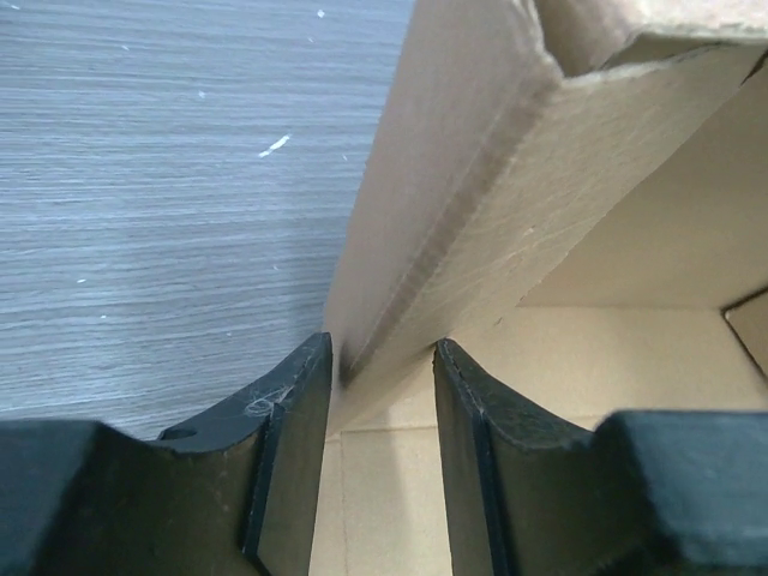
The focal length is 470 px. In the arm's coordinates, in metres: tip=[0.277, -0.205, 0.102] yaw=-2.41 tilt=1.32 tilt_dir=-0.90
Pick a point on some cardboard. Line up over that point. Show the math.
Cardboard: pixel (532, 113)
Spot straight below the gripper: (377, 343)
Gap right in the image ≈ -0.001 m
Gap up in the image ≈ 0.001 m
Image right, in the arm's axes = (cos(yaw), sin(yaw)) = (cos(-2.41), sin(-2.41)) = (-0.744, -0.668)
Image up, in the arm's axes = (-sin(yaw), cos(yaw)) = (0.668, -0.744)
Move = gap right × image right + gap up × image up = -0.001 × (-0.744, -0.668) + 0.001 × (0.668, -0.744) = (0.001, 0.000) m
Goal = tip + move = (0.277, -0.205) + (0.001, 0.000) = (0.278, -0.205) m
Length of the move = √(0.001² + 0.000²) = 0.001 m
Lined up to begin with (within 0.02 m)? 0.001 < 0.02, so yes
